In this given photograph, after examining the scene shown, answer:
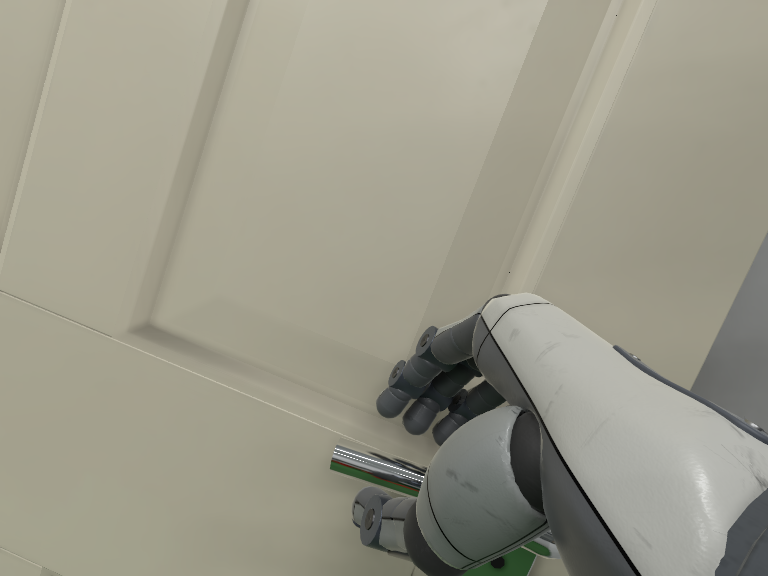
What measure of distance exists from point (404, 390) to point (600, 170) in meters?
0.17

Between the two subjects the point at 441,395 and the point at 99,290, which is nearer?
the point at 441,395

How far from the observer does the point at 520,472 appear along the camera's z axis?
8.7 cm

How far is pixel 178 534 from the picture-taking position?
26.9cm

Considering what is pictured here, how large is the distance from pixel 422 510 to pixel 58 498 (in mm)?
305

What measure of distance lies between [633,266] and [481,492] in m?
0.19

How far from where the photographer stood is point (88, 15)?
9.70 inches

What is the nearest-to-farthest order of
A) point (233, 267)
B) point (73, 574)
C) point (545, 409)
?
point (545, 409) → point (233, 267) → point (73, 574)

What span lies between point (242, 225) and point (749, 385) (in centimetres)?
84.9

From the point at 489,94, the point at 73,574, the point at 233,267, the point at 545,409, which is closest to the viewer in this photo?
the point at 545,409

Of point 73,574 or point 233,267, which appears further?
point 73,574

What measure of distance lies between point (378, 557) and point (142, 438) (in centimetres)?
17.6

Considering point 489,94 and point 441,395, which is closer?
point 441,395

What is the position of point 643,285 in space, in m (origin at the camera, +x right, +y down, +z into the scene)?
(0.149, -0.001, 0.226)

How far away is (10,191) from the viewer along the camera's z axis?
274mm

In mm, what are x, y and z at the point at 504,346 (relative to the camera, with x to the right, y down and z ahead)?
(35, 17, 114)

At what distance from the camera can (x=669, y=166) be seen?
220 mm

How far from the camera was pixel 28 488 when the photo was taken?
278 mm

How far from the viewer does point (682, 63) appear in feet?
0.70

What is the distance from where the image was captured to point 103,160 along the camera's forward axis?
0.830ft

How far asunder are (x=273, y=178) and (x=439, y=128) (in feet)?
0.35

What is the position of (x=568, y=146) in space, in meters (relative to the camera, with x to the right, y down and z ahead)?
(0.109, -0.083, 0.232)

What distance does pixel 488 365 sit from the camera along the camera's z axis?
11.8cm
